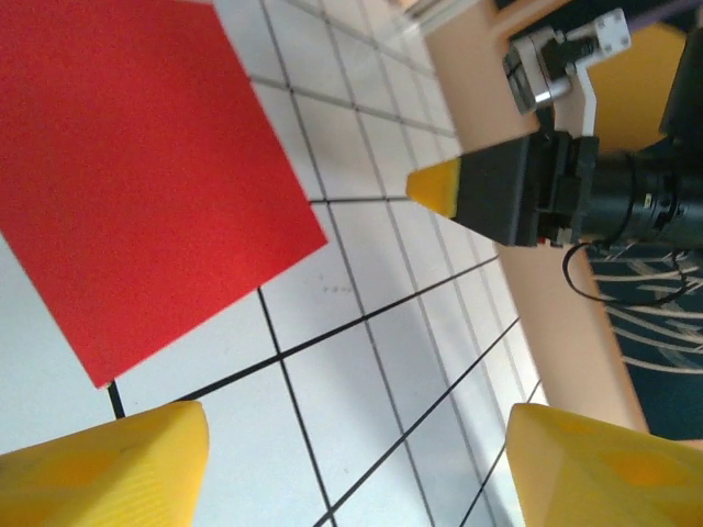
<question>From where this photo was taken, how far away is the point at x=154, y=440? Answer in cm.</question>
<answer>7.3 cm</answer>
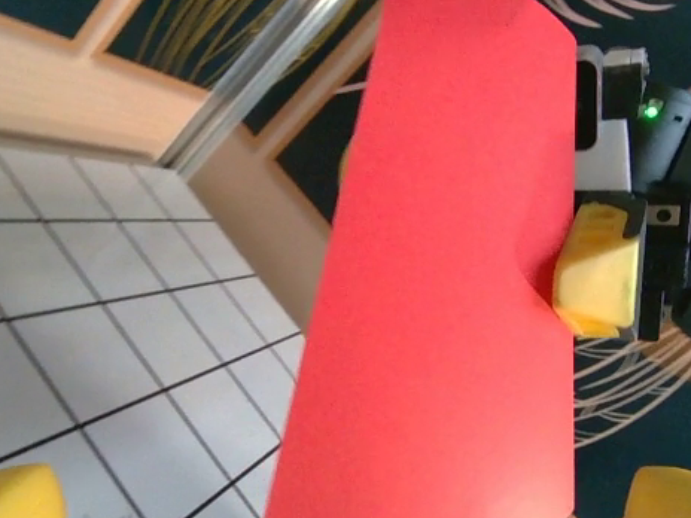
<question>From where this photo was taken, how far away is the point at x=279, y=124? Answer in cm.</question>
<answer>84.7 cm</answer>
